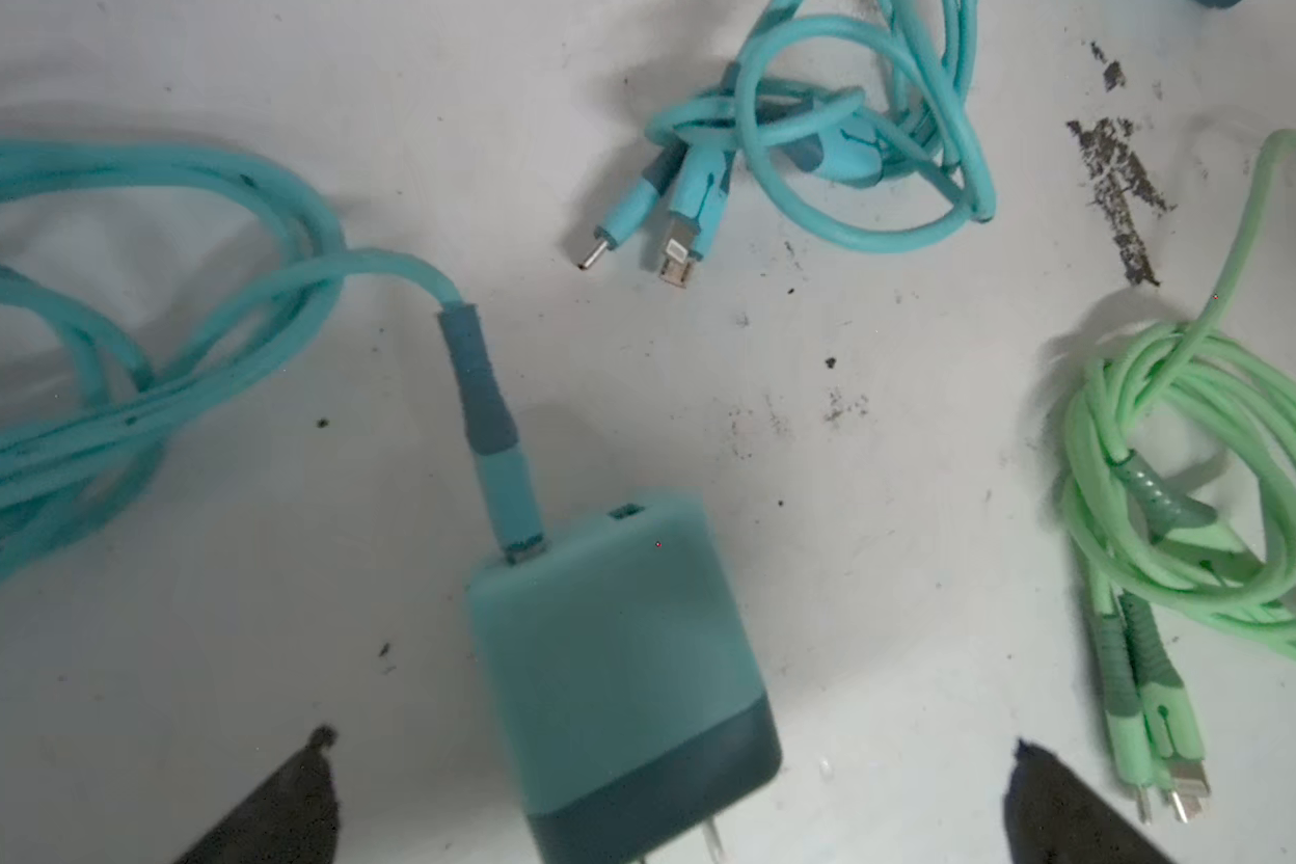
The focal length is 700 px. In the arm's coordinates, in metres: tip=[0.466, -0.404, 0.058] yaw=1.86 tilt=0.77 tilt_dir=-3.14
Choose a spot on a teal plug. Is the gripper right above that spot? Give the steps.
Teal plug: at (622, 691)
Spot straight below the gripper: (646, 757)
Gap right in the image ≈ -0.004 m
Gap up in the image ≈ 0.010 m
Image right, in the arm's axes = (cos(yaw), sin(yaw)) = (cos(1.86), sin(1.86)) = (-0.285, 0.958)
Image up, in the arm's axes = (-sin(yaw), cos(yaw)) = (-0.958, -0.285)
Move = gap right × image right + gap up × image up = -0.004 × (-0.285, 0.958) + 0.010 × (-0.958, -0.285) = (-0.008, -0.007) m
Target = tip + move = (0.466, -0.404) + (-0.008, -0.007) = (0.458, -0.411) m
Length of the move = √((-0.008)² + (-0.007)²) = 0.011 m
Lined up (within 0.02 m)? 0.011 < 0.02, so yes
